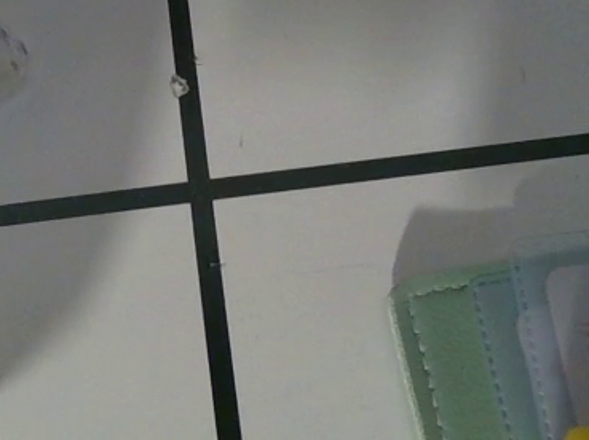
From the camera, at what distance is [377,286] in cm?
11.0

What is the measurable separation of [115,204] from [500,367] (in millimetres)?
70

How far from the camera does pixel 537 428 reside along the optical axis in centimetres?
10.4

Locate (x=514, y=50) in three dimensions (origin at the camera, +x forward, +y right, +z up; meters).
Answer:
(0.124, 0.041, 0.032)

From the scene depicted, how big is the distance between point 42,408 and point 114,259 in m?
0.027

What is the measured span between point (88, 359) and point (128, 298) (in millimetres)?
12

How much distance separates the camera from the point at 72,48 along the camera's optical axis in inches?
4.62

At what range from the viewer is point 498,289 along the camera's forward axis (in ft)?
0.359

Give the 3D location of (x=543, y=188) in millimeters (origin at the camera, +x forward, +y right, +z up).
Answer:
(117, 44, 5)

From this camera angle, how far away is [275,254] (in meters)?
0.110

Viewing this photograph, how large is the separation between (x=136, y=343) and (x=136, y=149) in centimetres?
3.5

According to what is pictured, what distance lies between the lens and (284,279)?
10.9 cm

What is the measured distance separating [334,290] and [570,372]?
0.127ft

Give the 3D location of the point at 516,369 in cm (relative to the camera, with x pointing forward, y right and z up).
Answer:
(10.6, 3.6, -2.4)

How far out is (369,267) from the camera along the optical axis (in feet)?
0.363

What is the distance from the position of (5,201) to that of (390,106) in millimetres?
72

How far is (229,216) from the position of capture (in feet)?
0.364

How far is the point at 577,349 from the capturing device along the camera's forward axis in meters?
0.103
